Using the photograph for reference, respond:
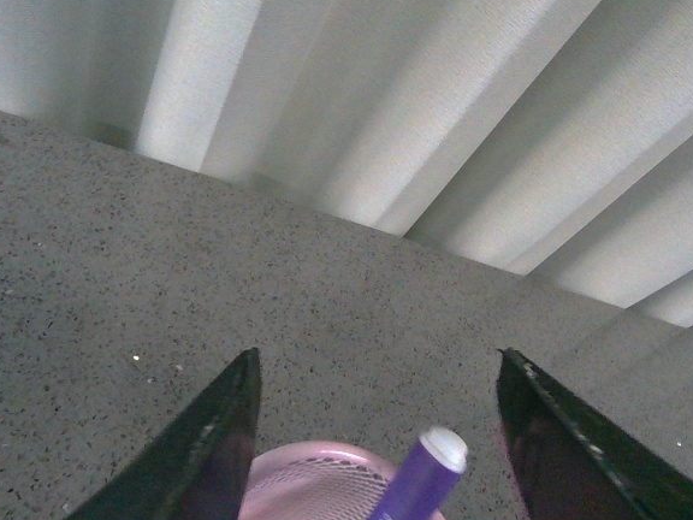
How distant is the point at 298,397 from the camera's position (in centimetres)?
27.1

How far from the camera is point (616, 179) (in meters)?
0.40

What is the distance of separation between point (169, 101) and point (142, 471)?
0.30m

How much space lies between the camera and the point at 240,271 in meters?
0.31

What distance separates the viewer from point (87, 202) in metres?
0.29

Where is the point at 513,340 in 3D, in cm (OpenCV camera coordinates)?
(14.6, 7.0, 42.4)

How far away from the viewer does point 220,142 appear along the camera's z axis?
1.125 ft

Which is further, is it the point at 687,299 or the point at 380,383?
the point at 687,299

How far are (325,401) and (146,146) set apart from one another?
0.23m

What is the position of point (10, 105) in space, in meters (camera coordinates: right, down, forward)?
(-0.219, -0.101, 0.305)

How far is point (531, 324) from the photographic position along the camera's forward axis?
45.8 cm

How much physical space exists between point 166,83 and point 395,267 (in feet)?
0.73

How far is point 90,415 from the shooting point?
208 millimetres

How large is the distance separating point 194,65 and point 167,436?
10.97 inches

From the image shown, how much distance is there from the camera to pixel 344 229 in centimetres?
40.5

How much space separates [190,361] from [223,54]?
0.599 ft

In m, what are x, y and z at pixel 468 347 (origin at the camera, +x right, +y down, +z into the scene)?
(0.097, 0.069, 0.383)

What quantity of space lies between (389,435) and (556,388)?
0.21 metres

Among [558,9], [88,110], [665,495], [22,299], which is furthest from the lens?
[88,110]

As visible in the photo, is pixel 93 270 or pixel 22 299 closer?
pixel 22 299

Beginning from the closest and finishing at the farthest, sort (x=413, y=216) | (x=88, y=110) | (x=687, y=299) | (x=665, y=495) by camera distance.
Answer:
(x=665, y=495), (x=88, y=110), (x=413, y=216), (x=687, y=299)

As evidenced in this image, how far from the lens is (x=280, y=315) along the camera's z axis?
1.000 ft

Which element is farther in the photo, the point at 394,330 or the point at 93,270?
the point at 394,330
